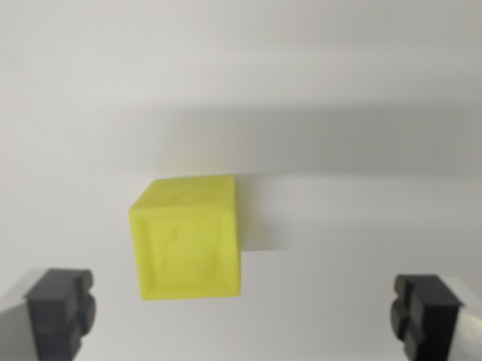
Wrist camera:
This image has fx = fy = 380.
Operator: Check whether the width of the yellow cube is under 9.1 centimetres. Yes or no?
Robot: Yes
